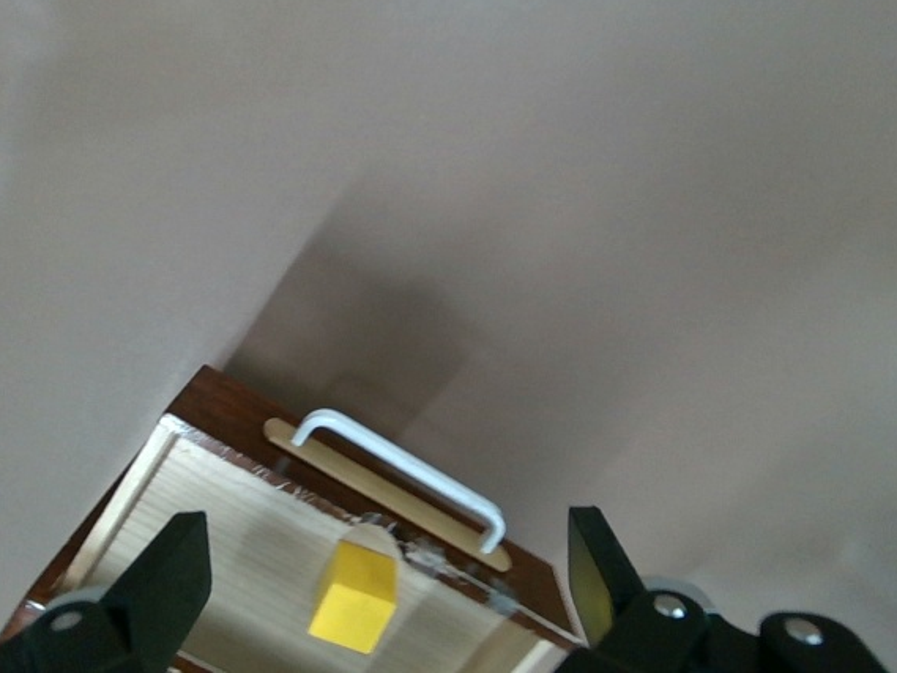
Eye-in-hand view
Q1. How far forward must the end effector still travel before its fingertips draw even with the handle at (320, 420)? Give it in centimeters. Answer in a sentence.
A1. Moving straight along its axis, the tool tip reaches the level of the handle at (320, 420) after 23.9 cm.

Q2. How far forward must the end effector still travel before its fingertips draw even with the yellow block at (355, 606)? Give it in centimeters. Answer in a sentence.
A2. Moving straight along its axis, the tool tip reaches the level of the yellow block at (355, 606) after 24.6 cm.

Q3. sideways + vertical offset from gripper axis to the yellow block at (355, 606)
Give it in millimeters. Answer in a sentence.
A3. The sideways and vertical offset from the gripper's axis to the yellow block at (355, 606) is 40 mm left and 189 mm down.

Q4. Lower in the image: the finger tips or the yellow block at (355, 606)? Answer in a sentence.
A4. The yellow block at (355, 606) is lower in the image.

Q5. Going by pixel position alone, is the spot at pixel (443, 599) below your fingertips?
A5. Yes.

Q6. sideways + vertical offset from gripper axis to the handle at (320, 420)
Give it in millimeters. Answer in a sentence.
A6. The sideways and vertical offset from the gripper's axis to the handle at (320, 420) is 60 mm left and 50 mm down.

